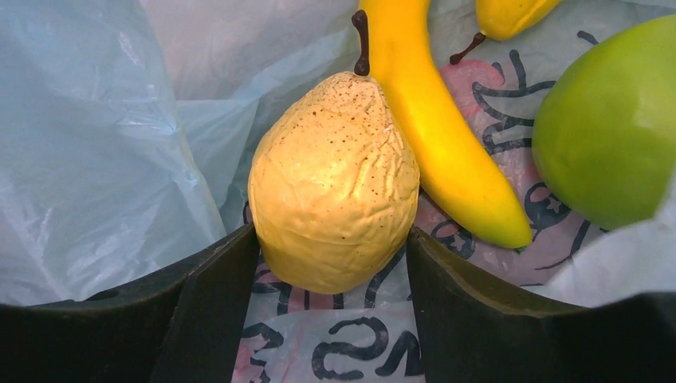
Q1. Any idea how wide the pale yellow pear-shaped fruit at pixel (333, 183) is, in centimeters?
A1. 6.2 cm.

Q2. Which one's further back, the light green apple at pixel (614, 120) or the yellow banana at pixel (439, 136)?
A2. The yellow banana.

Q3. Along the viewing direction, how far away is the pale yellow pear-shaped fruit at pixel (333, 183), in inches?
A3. 4.2 in.

